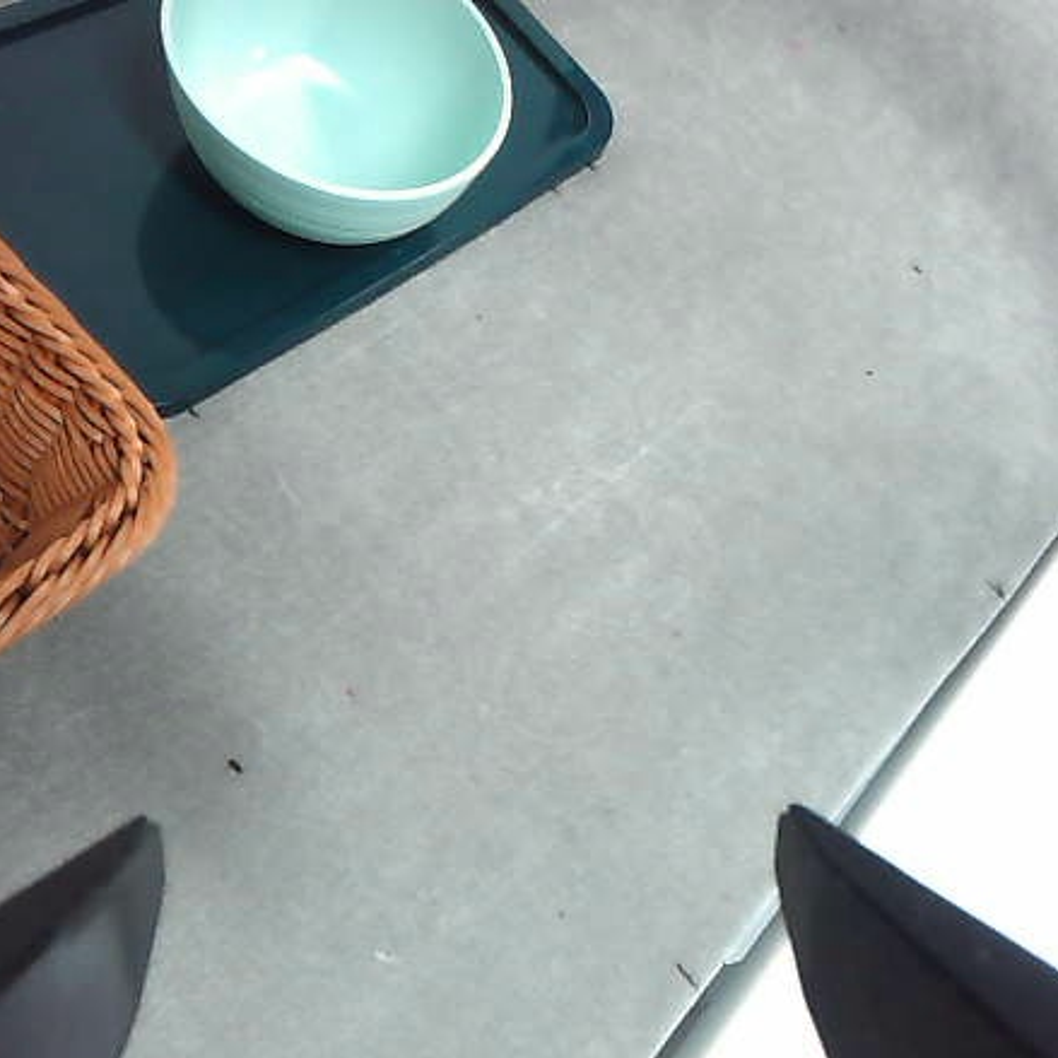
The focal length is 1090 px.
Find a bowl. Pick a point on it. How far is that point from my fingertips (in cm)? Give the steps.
Where the fingertips would meet: pixel (482, 842), depth ≈ 12.3 cm
Bowl: pixel (345, 119), depth ≈ 43.7 cm
Ahead = object depth - fingertip depth = 43.7 - 12.3 = 31.4 cm
Right of the fingertips ≈ -5.2 cm
Down from the fingertips ≈ -21.3 cm
Distance = sqrt(ahead^2 + right^2 + down^2) = sqrt(31.4^2 + (-5.2)^2 + (-21.3)^2) = 38.3 cm
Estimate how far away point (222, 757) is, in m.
0.334
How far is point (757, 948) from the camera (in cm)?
36.6
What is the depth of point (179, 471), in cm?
36.3
